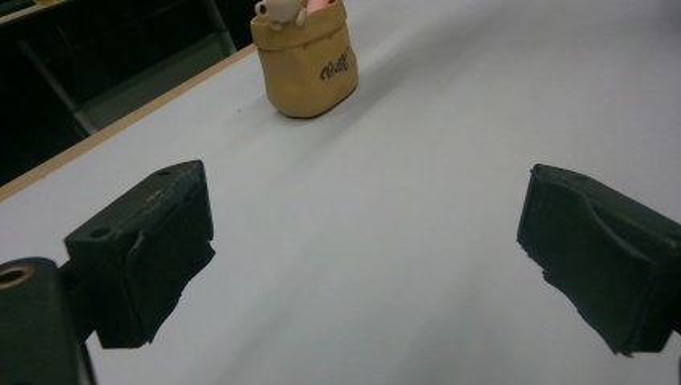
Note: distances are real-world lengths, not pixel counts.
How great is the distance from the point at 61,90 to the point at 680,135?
1.682 metres

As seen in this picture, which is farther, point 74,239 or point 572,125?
point 572,125

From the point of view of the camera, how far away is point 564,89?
24.7cm

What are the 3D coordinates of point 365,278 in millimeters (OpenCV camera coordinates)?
(12, 41, 168)

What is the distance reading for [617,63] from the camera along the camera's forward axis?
0.256 m

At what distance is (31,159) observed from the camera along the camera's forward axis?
129.8cm

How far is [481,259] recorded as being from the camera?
0.530ft

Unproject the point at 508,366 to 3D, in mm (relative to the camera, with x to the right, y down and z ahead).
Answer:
(61, 63, 126)

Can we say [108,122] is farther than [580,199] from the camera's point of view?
Yes

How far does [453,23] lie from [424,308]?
34.6cm

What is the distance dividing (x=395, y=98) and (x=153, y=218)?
0.813 feet

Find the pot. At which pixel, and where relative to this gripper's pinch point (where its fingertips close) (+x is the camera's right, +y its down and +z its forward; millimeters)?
[307,61], offset (-35, -102, 154)

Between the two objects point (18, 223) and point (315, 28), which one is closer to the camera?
point (315, 28)

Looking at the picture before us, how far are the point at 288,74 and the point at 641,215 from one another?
0.251m

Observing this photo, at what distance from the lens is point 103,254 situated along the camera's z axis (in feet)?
0.210

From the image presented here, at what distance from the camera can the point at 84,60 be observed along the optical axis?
1.368m

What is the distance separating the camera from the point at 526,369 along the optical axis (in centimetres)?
12.4

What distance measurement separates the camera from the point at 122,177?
0.300 m
